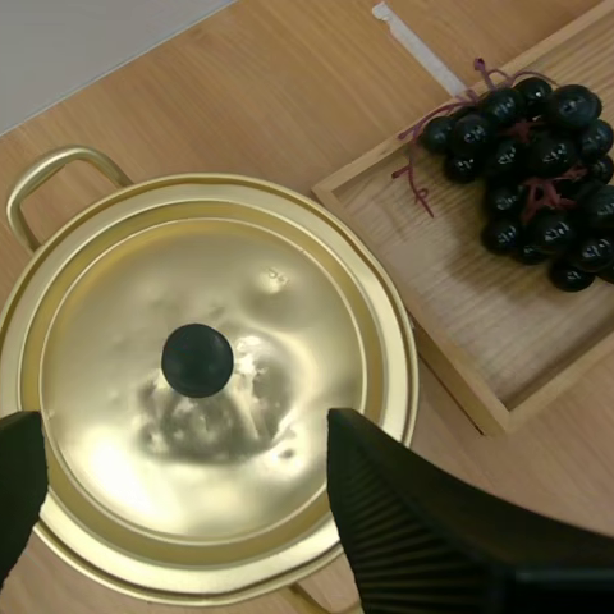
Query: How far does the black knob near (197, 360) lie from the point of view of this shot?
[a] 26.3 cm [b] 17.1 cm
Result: [b]
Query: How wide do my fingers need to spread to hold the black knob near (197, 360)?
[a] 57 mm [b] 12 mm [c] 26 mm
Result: [c]
